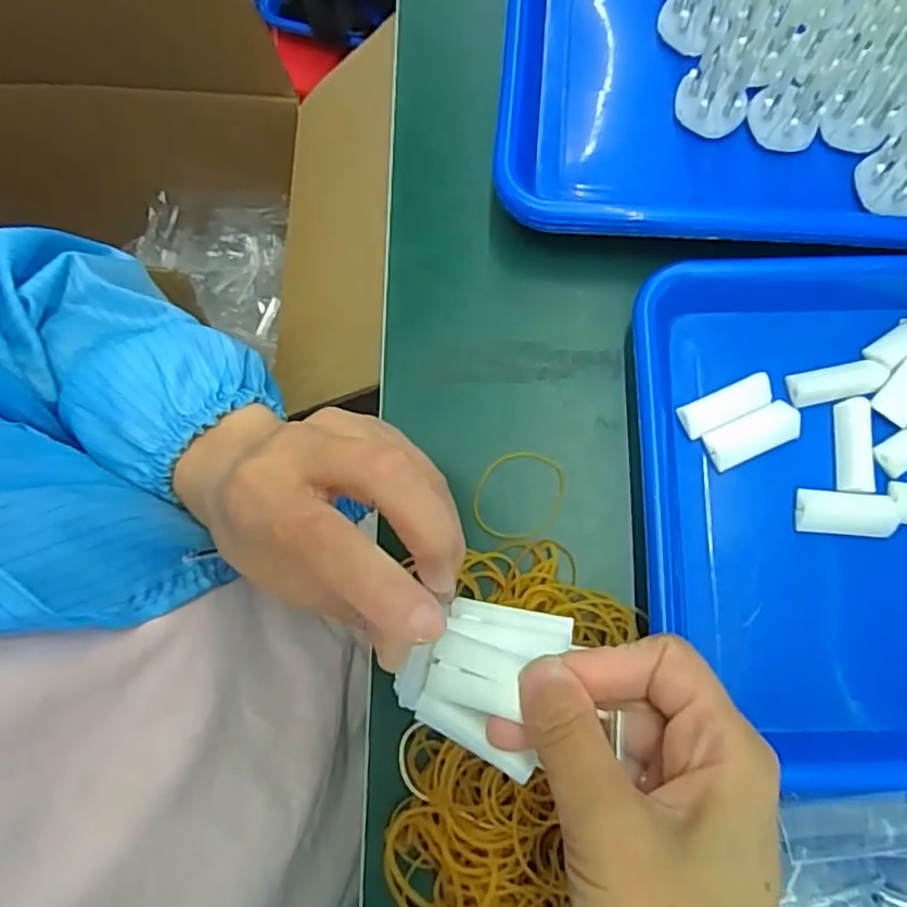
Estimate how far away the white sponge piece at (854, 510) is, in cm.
32.3
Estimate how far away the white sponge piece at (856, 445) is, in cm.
33.3
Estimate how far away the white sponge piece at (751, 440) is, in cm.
33.3
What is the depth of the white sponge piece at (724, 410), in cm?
33.3
